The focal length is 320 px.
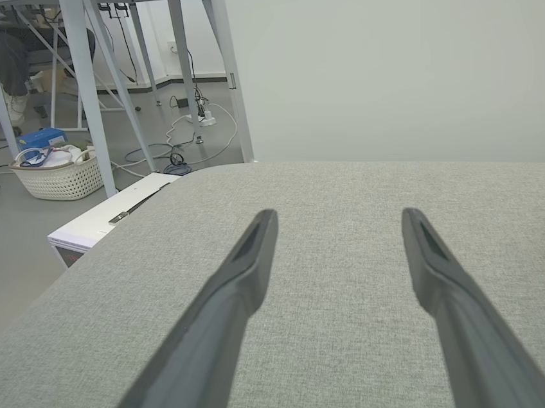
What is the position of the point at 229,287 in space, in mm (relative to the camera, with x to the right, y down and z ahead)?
(-10, 20, 77)

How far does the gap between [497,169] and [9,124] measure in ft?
6.19

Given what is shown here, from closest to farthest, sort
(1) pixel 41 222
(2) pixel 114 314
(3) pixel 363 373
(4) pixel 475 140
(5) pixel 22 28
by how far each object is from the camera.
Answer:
(3) pixel 363 373, (2) pixel 114 314, (4) pixel 475 140, (1) pixel 41 222, (5) pixel 22 28

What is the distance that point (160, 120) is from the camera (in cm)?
223.4

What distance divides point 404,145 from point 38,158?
141.7 cm

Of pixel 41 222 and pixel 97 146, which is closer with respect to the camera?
pixel 97 146

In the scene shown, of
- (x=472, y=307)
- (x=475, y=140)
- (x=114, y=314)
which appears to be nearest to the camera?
(x=472, y=307)

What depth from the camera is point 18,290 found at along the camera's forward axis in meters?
0.94

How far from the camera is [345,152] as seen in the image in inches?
28.95

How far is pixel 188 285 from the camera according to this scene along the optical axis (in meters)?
0.30

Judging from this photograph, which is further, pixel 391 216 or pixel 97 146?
pixel 97 146

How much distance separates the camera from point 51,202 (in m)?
1.39

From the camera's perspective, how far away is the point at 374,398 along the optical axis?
188 millimetres

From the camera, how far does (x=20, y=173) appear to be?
133.4 cm

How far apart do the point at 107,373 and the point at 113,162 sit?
5.035ft

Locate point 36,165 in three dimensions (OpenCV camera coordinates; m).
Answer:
(-0.890, -0.149, 1.322)

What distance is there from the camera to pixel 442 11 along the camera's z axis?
520 millimetres

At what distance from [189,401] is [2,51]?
253.3 cm

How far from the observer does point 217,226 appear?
374 mm

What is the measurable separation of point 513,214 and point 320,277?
22.0 centimetres

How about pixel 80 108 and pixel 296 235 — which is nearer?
pixel 296 235

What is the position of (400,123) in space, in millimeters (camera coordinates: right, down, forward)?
(282, -180, 657)

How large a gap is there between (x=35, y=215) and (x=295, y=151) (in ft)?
3.63
